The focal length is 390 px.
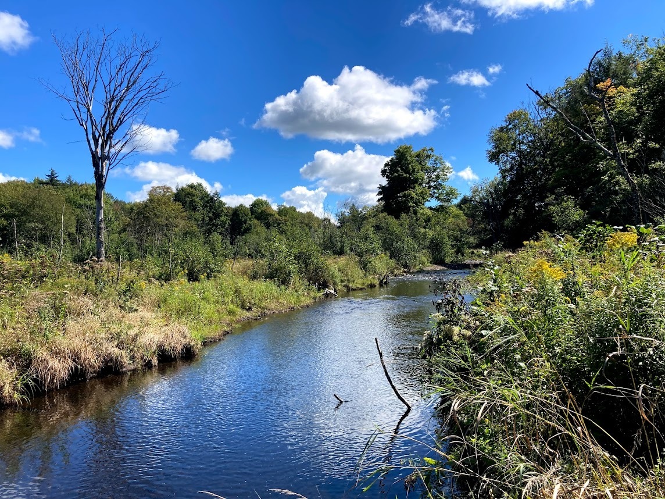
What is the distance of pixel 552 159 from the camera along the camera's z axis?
3641 cm

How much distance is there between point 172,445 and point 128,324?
4918mm

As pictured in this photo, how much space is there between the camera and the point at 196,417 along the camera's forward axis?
6922mm

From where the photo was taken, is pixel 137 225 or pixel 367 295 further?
pixel 137 225

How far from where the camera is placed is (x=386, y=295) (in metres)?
22.0

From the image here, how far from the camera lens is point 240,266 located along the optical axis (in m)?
22.5

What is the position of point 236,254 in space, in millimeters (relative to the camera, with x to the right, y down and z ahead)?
(-7704, 398, 31172)

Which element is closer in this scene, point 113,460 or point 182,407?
point 113,460

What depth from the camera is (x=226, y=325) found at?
46.8 feet

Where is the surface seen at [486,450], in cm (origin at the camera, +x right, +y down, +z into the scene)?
(142, 186, 359)

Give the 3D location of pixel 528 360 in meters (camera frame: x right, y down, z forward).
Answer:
(2.04, 1.16, 4.04)

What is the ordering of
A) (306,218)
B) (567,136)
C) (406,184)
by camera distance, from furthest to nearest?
1. (306,218)
2. (406,184)
3. (567,136)

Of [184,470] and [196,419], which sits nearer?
[184,470]

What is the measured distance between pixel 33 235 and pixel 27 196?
4281mm

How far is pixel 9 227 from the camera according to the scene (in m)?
29.5

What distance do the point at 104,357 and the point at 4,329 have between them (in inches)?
78.6

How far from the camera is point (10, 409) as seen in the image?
715 cm

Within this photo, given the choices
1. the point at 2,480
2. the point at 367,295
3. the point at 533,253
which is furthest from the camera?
the point at 367,295

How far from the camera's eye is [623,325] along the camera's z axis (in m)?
3.29

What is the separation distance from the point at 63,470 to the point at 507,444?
570cm

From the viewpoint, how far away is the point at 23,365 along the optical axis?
778 centimetres

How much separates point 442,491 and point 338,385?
4013 mm

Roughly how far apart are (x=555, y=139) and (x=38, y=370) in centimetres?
4185
